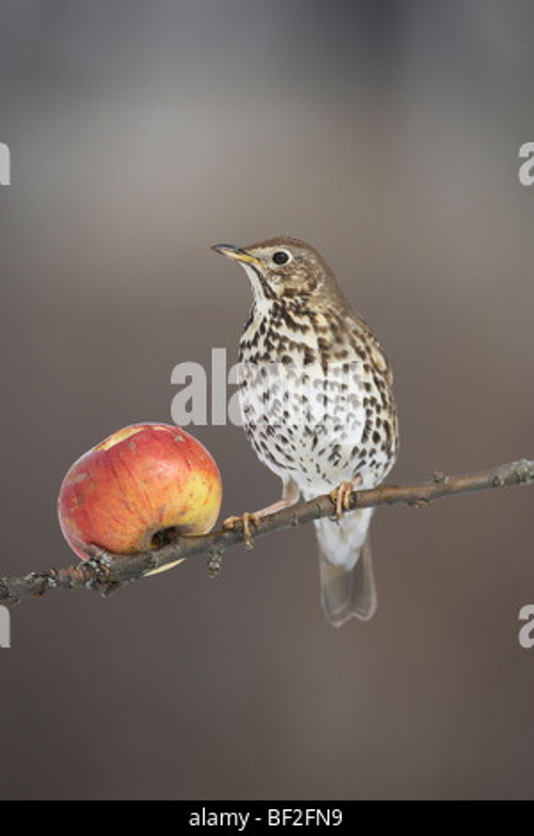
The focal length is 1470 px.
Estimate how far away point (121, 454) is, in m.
0.636
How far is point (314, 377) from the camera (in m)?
0.769
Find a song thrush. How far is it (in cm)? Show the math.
Position in the image: (317, 406)
Edge pixels: (282, 239), (360, 616)
Size in the image = √((360 - 282)² + (616 - 239)²) = 385 px
Actual size ≈ 20.5 cm
Distance = focal length · actual size / size in the image = 1470 · 20.5 / 385 = 78.3 cm
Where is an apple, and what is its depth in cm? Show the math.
Position in the image: (139, 490)
Edge pixels: (59, 516), (216, 465)
Size in the image = √((216 - 59)² + (516 - 465)²) = 165 px
Actual size ≈ 7.2 cm
Distance = focal length · actual size / size in the image = 1470 · 7.2 / 165 = 64.1 cm
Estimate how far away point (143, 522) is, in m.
0.640
